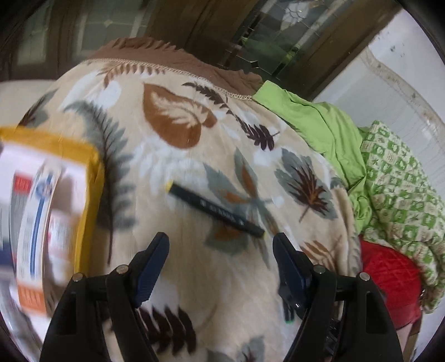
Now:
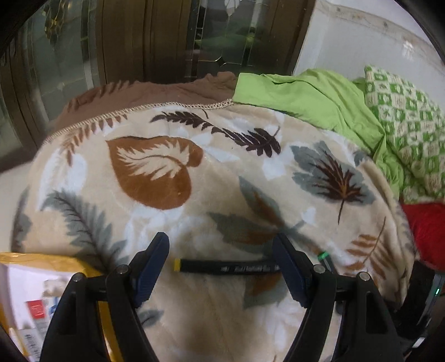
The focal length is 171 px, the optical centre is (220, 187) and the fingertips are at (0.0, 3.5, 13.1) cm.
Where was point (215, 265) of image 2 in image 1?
[196, 197]
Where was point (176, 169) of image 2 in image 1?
[193, 122]
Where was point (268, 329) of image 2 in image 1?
[218, 275]
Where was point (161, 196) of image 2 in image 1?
[174, 136]
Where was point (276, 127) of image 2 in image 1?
[276, 131]
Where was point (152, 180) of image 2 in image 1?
[172, 123]
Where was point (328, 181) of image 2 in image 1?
[301, 186]
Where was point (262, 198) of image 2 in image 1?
[247, 169]
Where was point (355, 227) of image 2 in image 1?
[312, 232]
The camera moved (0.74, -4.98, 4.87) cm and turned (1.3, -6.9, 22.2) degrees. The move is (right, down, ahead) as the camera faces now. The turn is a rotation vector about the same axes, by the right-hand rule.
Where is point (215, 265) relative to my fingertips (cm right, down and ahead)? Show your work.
In image 1: (196, 197)
Lens distortion: too large to triangulate
Estimated depth ≈ 14.3 cm
Right of the camera ≈ -0.5 cm
Down from the camera ≈ 6.9 cm
Offset = (right, down, depth) − fingertips = (-0.5, 6.9, 14.3) − (0.0, 3.5, 13.1) = (-0.5, 3.4, 1.2) cm
Would the fingertips close on that exact spot? no
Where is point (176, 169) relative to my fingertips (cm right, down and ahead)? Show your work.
In image 1: (193, 122)
Lens distortion: too large to triangulate
Estimated depth ≈ 18.8 cm
Right of the camera ≈ -5.0 cm
Down from the camera ≈ -2.1 cm
Offset = (right, down, depth) − fingertips = (-5.0, -2.1, 18.8) − (0.0, 3.5, 13.1) = (-5.0, -5.6, 5.7) cm
Would the fingertips close on that exact spot? no
